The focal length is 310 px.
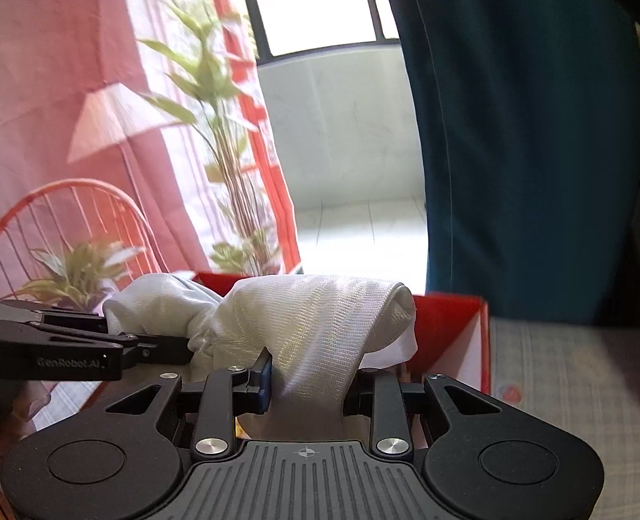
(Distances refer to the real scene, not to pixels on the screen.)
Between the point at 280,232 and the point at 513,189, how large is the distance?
77.7 centimetres

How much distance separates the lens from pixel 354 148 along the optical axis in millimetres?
1811

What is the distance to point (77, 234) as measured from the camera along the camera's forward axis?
0.426m

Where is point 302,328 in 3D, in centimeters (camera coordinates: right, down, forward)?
(-0.6, 2.5, 10.9)

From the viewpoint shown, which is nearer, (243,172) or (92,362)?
(92,362)

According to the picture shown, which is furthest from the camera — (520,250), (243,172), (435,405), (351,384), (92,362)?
(243,172)

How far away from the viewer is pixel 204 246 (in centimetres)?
72.7

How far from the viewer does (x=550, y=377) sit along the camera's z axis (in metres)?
0.270

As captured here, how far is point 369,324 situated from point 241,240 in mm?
776

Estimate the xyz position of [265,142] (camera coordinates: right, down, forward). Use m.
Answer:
(-0.159, -0.357, 0.873)

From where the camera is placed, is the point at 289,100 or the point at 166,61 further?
the point at 289,100

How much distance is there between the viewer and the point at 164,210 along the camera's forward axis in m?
0.606

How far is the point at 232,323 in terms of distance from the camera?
5.62 inches

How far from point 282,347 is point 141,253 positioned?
578 millimetres

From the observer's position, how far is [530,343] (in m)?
0.321

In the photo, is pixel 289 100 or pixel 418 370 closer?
pixel 418 370

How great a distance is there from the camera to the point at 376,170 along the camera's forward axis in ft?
6.121

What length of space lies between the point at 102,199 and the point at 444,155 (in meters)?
0.561

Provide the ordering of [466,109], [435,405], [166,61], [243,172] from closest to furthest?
[435,405], [466,109], [166,61], [243,172]

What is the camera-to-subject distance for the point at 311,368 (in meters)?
0.099

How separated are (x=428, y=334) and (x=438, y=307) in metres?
0.033

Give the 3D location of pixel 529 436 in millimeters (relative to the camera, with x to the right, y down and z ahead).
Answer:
(48, 38, 49)

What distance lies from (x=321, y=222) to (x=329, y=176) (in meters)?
0.330
